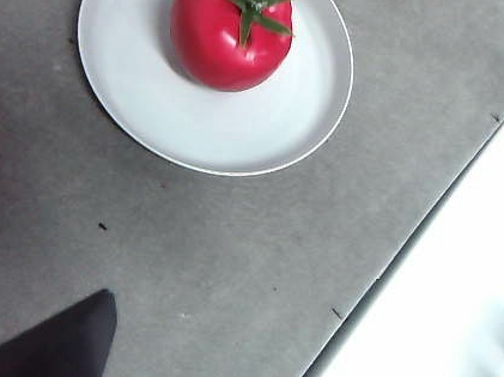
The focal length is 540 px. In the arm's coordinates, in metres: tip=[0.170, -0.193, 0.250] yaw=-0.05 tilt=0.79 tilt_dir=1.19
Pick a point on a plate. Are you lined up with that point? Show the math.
Plate: at (153, 86)
Where the gripper would land if lowered straight down: (202, 355)
Offset right in the picture ≈ -0.046 m
Offset up in the picture ≈ 0.166 m
Picture right, in the arm's axes = (cos(yaw), sin(yaw)) = (cos(-0.05), sin(-0.05)) = (0.999, -0.050)
Picture up, in the arm's axes = (-sin(yaw), cos(yaw)) = (0.050, 0.999)
Move = offset right × picture right + offset up × picture up = -0.046 × (0.999, -0.050) + 0.166 × (0.050, 0.999) = (-0.038, 0.168) m
Goal = tip + move = (0.170, -0.193) + (-0.038, 0.168) = (0.132, -0.025) m
Length of the move = √((-0.038)² + 0.168²) = 0.172 m
Lined up (within 0.02 m)? 0.172 ≥ 0.02, so no
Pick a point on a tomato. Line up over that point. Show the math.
Tomato: at (231, 23)
Where the gripper would land if lowered straight down: (202, 355)
Offset right in the picture ≈ -0.006 m (measured in the arm's xy plane; from this camera angle, the point appears right of the landing spot)
Offset up in the picture ≈ 0.182 m
Picture right, in the arm's axes = (cos(yaw), sin(yaw)) = (cos(-0.05), sin(-0.05)) = (0.999, -0.050)
Picture up, in the arm's axes = (-sin(yaw), cos(yaw)) = (0.050, 0.999)
Move = offset right × picture right + offset up × picture up = -0.006 × (0.999, -0.050) + 0.182 × (0.050, 0.999) = (0.003, 0.182) m
Goal = tip + move = (0.170, -0.193) + (0.003, 0.182) = (0.173, -0.011) m
Length of the move = √(0.003² + 0.182²) = 0.182 m
Lined up before moving (within 0.02 m)? 0.182 ≥ 0.02, so no
